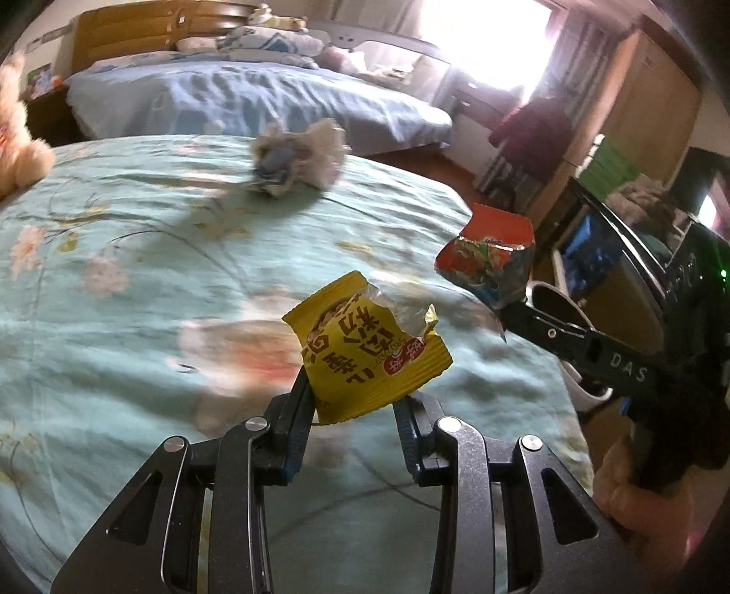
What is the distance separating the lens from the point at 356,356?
9.9 cm

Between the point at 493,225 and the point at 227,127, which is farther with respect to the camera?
the point at 227,127

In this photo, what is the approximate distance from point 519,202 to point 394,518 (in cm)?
265.2

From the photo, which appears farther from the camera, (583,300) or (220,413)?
(583,300)

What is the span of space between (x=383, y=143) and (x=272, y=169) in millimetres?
832

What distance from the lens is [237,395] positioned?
0.124 meters

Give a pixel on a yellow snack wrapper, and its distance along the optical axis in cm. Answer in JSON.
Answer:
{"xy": [370, 352], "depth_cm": 9.8}

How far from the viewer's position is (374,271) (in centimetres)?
21.6

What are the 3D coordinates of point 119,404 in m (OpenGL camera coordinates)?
(-0.114, -0.050, -0.096)

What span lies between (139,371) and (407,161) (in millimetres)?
1450

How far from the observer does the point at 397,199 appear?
313mm

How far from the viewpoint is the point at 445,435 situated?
0.239 ft

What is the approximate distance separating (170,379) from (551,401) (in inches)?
10.75

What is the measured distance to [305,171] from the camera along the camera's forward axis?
0.238 meters

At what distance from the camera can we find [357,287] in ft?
0.383

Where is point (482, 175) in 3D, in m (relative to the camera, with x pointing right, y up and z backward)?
(1.164, 1.109, -2.135)

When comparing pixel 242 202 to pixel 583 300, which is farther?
pixel 583 300

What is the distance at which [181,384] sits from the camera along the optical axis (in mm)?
117

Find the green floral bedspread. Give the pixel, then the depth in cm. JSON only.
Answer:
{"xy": [137, 297], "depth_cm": 13.5}
